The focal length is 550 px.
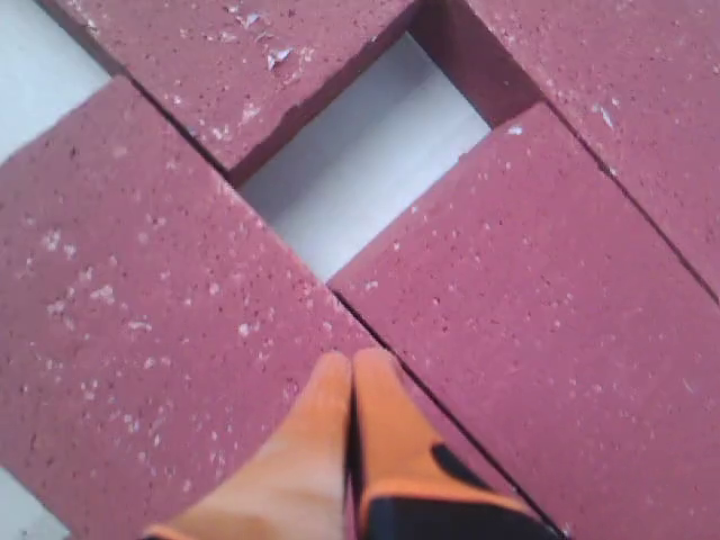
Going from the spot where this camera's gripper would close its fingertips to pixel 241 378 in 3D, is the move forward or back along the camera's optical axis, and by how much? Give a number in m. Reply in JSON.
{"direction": "forward", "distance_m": 0.081}

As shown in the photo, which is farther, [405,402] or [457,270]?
[457,270]

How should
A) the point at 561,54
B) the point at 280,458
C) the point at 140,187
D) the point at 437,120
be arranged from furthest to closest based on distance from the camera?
the point at 437,120 > the point at 561,54 > the point at 140,187 > the point at 280,458

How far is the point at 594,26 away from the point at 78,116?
0.209 m

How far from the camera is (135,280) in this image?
0.196 metres

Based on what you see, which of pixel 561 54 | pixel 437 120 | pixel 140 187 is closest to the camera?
pixel 140 187

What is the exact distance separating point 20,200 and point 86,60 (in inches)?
3.15

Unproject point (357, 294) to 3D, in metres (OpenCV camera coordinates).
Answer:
(-0.001, 0.018, 0.212)

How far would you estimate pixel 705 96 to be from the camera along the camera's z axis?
0.249 meters

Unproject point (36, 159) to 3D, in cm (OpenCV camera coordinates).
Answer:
(-11.1, -3.0, 19.2)

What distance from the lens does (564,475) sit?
0.730 ft

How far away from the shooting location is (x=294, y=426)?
0.279 ft

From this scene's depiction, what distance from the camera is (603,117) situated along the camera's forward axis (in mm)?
237

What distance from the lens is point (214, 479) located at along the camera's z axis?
0.646ft

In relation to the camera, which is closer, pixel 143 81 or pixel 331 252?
pixel 143 81

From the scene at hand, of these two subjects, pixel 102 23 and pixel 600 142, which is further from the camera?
pixel 600 142

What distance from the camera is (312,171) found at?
25.8 cm

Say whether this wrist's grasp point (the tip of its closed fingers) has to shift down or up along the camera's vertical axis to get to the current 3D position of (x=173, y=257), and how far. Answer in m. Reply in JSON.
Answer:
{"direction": "up", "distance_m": 0.028}

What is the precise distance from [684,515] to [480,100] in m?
0.200

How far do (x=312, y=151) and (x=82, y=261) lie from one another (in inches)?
4.34

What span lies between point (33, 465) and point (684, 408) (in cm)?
25.0

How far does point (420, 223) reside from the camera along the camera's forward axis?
0.720 ft

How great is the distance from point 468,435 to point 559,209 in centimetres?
9.9

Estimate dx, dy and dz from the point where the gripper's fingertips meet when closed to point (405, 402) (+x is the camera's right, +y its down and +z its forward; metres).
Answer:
(0.008, -0.006, -0.026)

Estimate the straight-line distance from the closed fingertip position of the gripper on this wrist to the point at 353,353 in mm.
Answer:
89

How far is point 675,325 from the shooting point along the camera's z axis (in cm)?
23.7

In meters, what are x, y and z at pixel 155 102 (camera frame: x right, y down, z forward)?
(-0.075, -0.053, 0.206)
